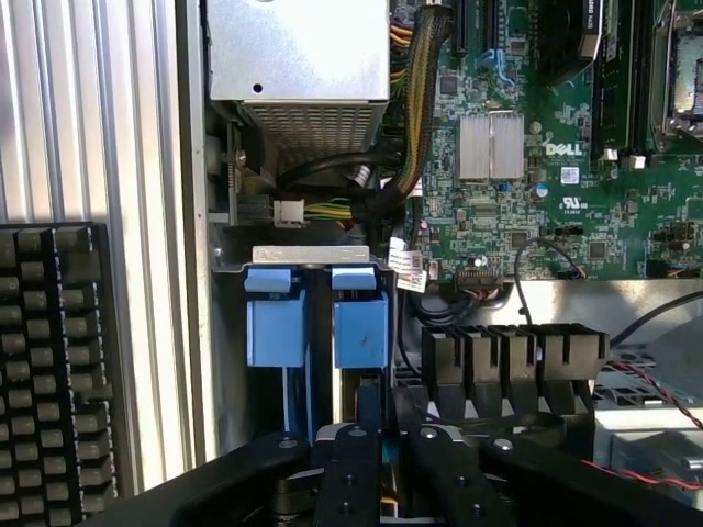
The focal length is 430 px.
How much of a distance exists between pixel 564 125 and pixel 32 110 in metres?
0.38

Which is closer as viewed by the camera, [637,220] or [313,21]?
[313,21]

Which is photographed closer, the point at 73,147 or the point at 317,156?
the point at 317,156

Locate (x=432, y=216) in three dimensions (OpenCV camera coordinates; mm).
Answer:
(57, -36, 305)

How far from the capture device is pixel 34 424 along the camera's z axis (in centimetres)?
29.4

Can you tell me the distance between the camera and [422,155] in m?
0.23

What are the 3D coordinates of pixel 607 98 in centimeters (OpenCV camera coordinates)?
(17.4, -11.5, 28.9)

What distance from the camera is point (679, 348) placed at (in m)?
0.27

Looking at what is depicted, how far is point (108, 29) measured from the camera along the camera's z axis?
30.7cm

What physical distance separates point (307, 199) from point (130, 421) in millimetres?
236

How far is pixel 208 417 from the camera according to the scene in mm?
155

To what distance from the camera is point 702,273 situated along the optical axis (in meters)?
0.32

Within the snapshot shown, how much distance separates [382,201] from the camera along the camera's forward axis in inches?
9.24

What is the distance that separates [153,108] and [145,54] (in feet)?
0.13

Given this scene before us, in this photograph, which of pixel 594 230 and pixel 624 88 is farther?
pixel 594 230

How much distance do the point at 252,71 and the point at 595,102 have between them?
259mm

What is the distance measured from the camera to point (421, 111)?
220 mm

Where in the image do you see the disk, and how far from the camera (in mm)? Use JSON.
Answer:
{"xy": [361, 331], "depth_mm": 169}
